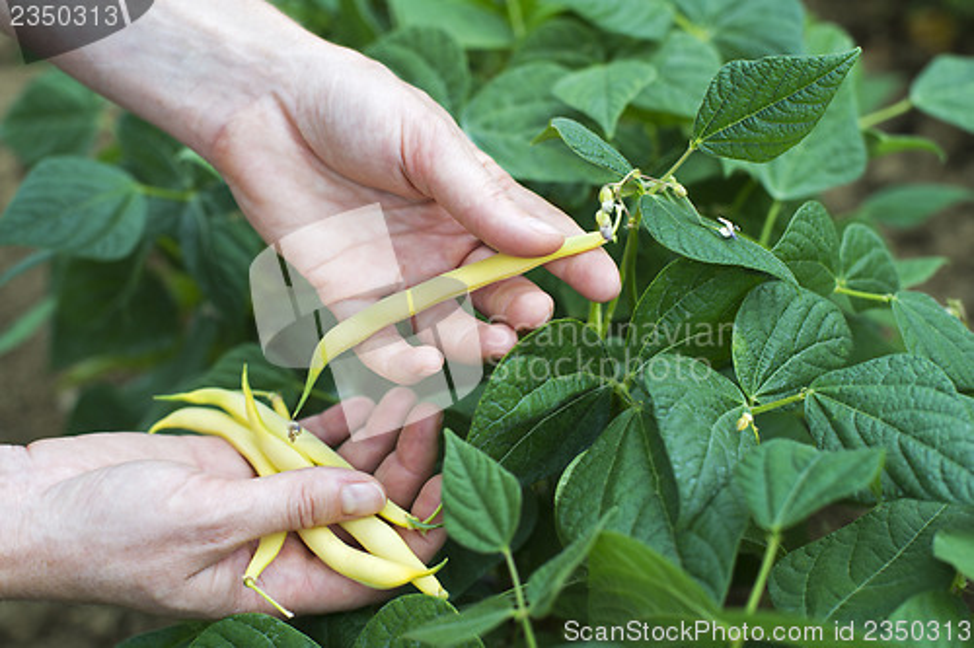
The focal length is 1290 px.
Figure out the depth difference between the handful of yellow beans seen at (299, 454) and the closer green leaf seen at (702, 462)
From the camera, the handful of yellow beans seen at (299, 454) is more distant than the green leaf seen at (702, 462) by 7.7 centimetres.
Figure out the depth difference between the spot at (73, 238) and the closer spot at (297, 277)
From the camera, the spot at (73, 238) is more distant than the spot at (297, 277) by 8.2 centimetres.
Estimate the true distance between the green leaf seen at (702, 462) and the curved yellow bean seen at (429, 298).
Straight-line distance, the green leaf seen at (702, 462) to the curved yellow bean seen at (429, 298): 12.1 centimetres.
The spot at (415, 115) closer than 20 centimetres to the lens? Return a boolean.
False
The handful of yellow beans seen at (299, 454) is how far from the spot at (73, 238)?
In the real scene, the spot at (73, 238) and the handful of yellow beans seen at (299, 454) are separated by 19.8 centimetres, point to point.
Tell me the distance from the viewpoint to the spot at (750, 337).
The distance from the camera to the spot at (750, 337) is 43.0 centimetres.
